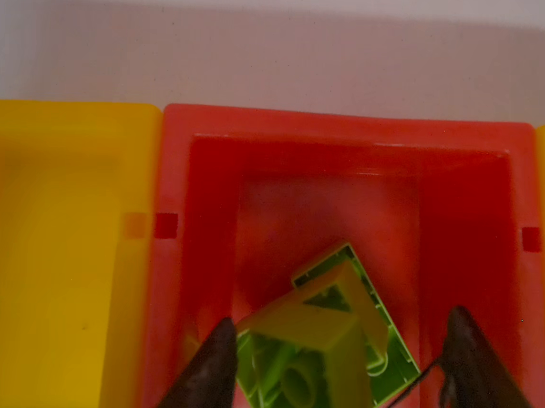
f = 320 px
Measured sideways from the fingers, the position of the yellow bin at (x=3, y=194) is 16 cm left.
